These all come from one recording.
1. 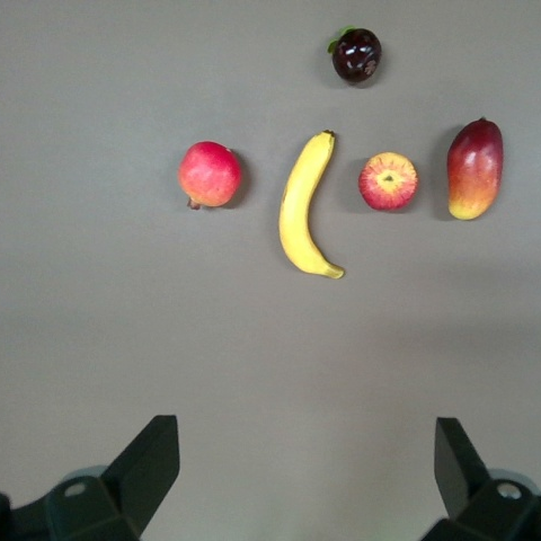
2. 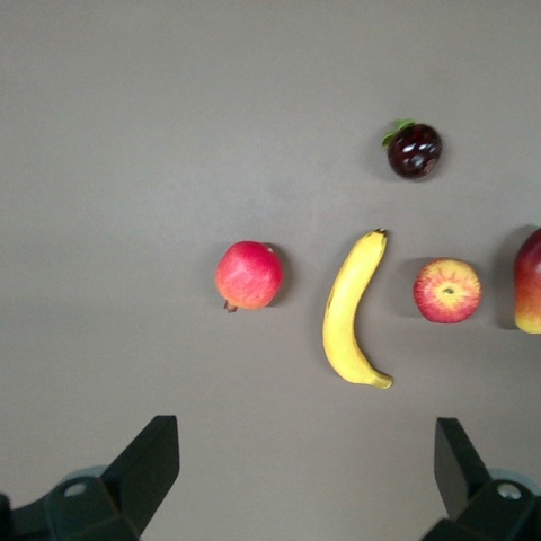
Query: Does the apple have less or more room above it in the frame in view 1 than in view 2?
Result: Less.
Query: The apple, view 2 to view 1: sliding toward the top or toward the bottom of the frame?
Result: Toward the top.
